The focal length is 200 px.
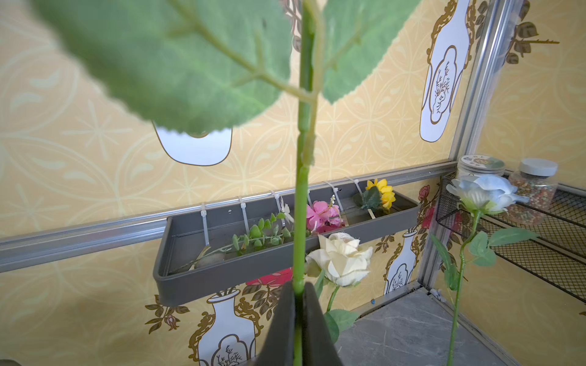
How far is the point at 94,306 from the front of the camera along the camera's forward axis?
0.33m

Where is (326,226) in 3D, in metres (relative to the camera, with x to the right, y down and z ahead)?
(0.050, 0.070, 0.314)

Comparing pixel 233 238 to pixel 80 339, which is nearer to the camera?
pixel 233 238

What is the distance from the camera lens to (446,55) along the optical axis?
477 millimetres

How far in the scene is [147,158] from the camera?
0.30 m

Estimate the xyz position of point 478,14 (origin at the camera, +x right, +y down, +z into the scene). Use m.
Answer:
(0.433, -0.360, 0.480)

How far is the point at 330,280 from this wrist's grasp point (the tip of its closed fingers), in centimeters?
16.9

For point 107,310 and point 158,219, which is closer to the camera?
point 158,219

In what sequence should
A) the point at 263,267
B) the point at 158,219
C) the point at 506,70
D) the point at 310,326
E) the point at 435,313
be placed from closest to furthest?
the point at 310,326 < the point at 263,267 < the point at 158,219 < the point at 506,70 < the point at 435,313

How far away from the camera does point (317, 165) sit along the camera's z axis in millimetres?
428

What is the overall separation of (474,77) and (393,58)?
27.6 cm

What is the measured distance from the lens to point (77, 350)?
0.34 m

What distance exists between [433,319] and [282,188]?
0.59m

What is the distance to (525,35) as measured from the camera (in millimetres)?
455

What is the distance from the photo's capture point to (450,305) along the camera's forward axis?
0.66m

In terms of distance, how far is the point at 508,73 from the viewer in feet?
1.60

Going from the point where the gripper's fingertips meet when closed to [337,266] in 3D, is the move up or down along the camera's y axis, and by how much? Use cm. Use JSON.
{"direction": "down", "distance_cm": 4.6}

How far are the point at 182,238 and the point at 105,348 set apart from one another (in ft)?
0.85

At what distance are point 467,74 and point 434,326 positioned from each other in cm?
64.7

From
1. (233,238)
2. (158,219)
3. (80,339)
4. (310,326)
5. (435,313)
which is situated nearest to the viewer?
(310,326)

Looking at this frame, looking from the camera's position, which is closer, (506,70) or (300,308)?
(300,308)

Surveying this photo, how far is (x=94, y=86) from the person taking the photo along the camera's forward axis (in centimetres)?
25.6

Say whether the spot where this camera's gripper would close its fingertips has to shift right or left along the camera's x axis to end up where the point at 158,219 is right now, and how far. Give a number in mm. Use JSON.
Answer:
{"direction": "left", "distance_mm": 207}

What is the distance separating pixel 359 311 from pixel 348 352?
0.12 m

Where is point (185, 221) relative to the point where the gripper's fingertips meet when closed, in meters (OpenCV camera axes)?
(-0.168, 0.013, 0.219)

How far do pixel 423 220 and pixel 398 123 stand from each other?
13.23 inches

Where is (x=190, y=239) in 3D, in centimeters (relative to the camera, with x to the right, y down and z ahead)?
(-15.8, 8.8, 31.0)
